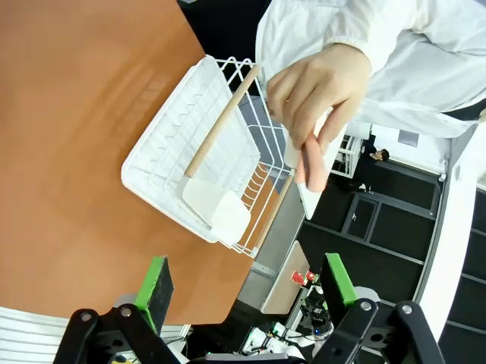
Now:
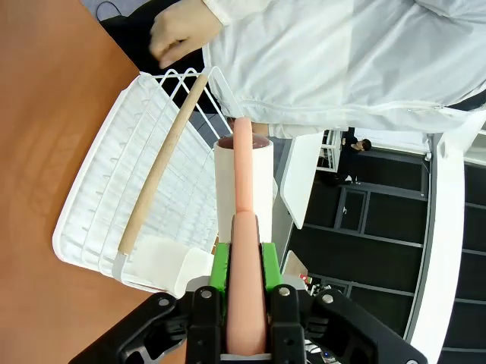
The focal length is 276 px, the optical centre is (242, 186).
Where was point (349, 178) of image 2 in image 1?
[363, 186]
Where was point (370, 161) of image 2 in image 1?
[385, 172]
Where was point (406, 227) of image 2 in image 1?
[410, 243]
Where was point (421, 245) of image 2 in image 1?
[423, 262]
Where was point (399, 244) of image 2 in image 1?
[402, 258]
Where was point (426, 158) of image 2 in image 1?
[440, 179]
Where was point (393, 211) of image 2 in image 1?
[401, 225]
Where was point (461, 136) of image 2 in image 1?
[476, 162]
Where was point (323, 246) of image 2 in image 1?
[328, 248]
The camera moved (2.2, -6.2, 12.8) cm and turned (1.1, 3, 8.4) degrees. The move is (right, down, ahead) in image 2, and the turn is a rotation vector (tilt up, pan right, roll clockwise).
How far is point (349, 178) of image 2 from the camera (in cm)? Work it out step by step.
Match in image 1: (363, 186)
Lens distortion: too large to triangulate
Estimated depth ≈ 464.2 cm
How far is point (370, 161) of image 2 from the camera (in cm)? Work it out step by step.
Match in image 1: (385, 172)
Lens distortion: too large to triangulate
Estimated depth ≈ 480.9 cm
